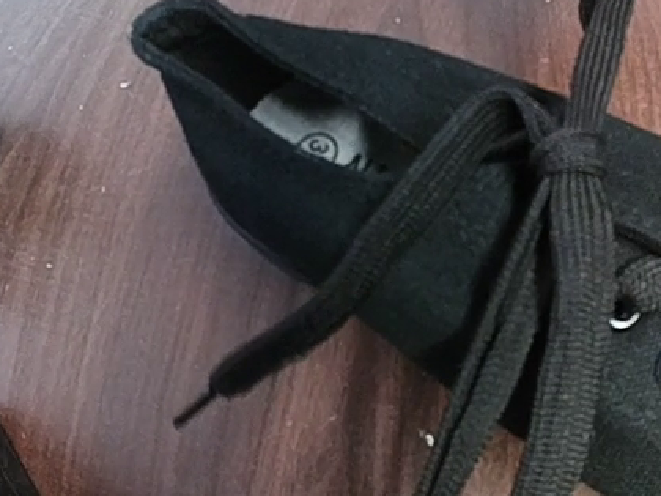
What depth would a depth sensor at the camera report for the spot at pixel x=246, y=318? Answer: approximately 156 millimetres
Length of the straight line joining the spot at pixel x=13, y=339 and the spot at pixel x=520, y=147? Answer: approximately 199 millimetres
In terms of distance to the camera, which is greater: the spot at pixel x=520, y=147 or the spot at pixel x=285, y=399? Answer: the spot at pixel x=285, y=399
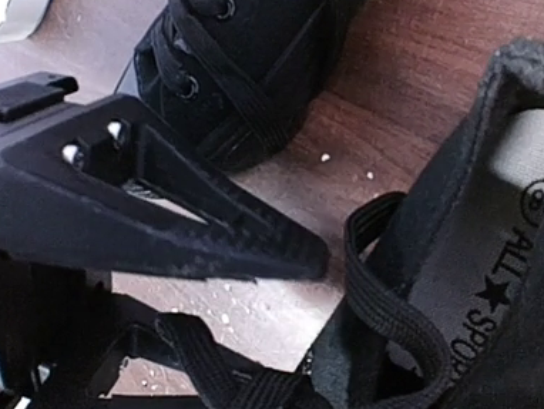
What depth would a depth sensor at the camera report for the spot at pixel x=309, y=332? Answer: approximately 188 millimetres
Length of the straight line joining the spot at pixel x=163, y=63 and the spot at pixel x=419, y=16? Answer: approximately 97 millimetres
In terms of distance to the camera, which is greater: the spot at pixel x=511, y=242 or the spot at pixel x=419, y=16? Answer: the spot at pixel x=419, y=16
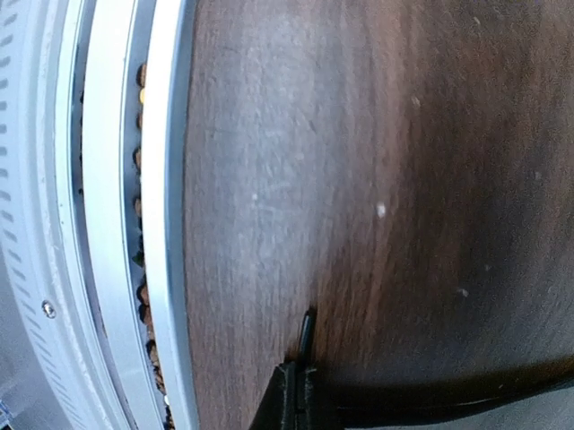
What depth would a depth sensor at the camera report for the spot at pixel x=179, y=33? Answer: approximately 71 millimetres
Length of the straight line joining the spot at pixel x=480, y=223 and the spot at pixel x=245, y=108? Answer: approximately 67 millimetres
